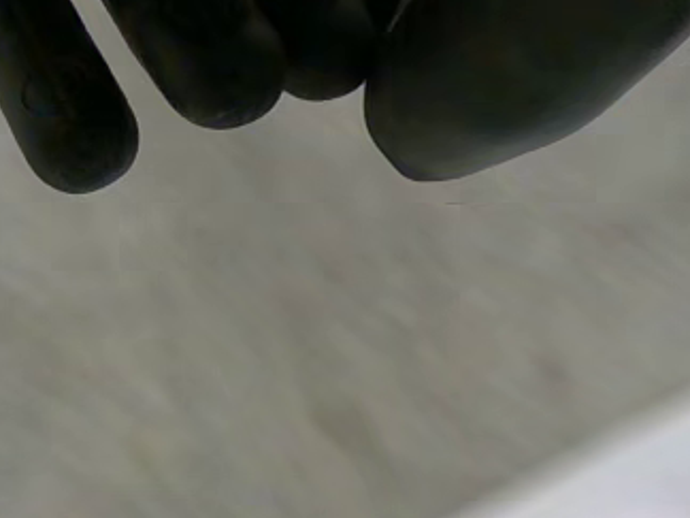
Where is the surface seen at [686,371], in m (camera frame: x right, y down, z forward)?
(0.296, 0.096, 0.742)

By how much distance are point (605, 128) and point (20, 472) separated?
0.527 m

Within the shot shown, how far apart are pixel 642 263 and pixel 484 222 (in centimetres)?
15.8

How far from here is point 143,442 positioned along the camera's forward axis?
57.1 centimetres

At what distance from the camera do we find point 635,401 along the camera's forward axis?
72.1 cm

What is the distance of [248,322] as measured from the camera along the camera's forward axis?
59.9 cm

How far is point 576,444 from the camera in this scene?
0.698m

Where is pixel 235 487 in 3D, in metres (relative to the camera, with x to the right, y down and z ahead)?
(-0.076, 0.156, 0.594)

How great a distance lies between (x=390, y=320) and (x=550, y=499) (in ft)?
0.578

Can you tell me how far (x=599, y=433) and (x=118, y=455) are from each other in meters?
0.386

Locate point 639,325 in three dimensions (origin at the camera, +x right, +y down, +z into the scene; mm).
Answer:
(251, 55, 726)

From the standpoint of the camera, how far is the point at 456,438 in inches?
25.90

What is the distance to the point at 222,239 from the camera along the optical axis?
0.593 m

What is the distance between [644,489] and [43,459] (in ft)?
1.335

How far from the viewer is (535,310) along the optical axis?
0.687 meters

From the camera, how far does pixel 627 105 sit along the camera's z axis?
28.60 inches

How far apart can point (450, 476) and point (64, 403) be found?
290mm

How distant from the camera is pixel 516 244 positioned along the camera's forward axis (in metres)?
0.682
